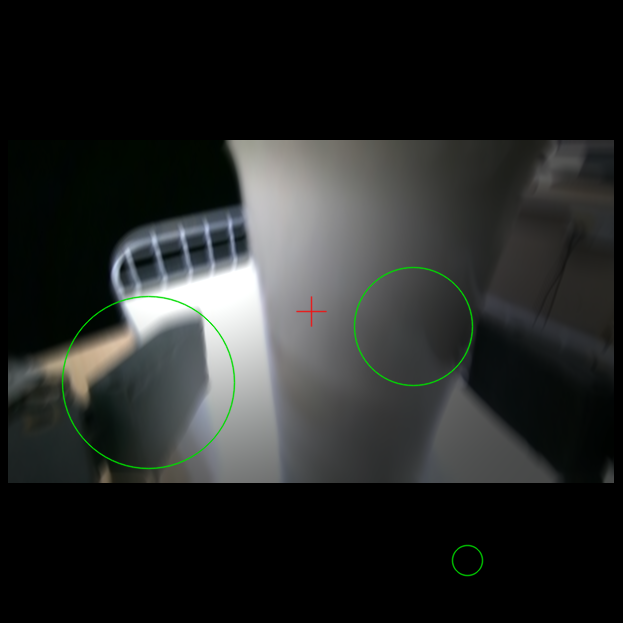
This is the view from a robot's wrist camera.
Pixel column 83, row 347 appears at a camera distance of 54.9 cm.
